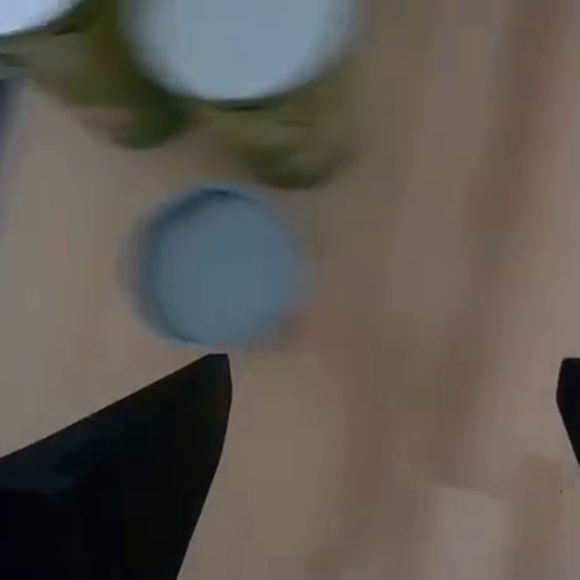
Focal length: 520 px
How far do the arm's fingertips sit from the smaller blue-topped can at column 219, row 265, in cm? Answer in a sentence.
I'd put it at 10.9 cm.
